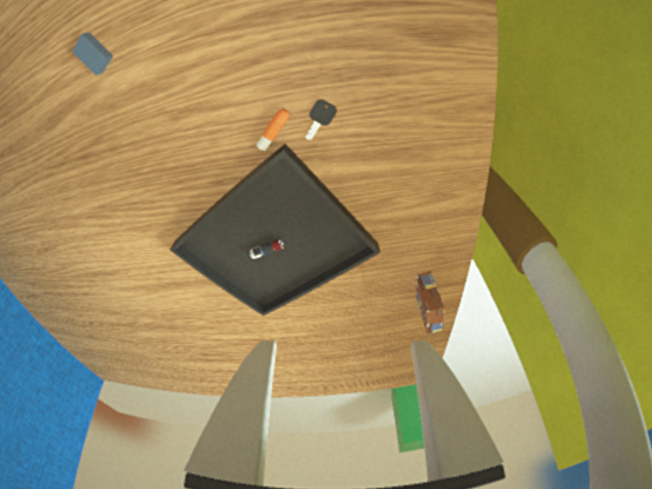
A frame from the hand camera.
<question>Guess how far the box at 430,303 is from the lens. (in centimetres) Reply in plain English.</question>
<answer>From the lens, the box at 430,303 is about 43.3 cm away.</answer>
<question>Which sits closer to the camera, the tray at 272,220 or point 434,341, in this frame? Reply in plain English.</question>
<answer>For the tray at 272,220 versus point 434,341, closer to the camera is the tray at 272,220.</answer>
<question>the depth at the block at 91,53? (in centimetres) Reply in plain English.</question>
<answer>The distance between the lens and the block at 91,53 is 22.1 cm.</answer>
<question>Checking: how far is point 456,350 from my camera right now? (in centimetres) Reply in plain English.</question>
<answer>Measured from the camera, point 456,350 is 230.8 cm away.</answer>
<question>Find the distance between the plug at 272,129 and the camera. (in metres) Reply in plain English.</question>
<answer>The plug at 272,129 lies at roughly 0.306 m from the camera.</answer>
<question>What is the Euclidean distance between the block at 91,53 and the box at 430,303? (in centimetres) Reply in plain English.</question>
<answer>The direct distance between the block at 91,53 and the box at 430,303 works out to 56.0 cm.</answer>
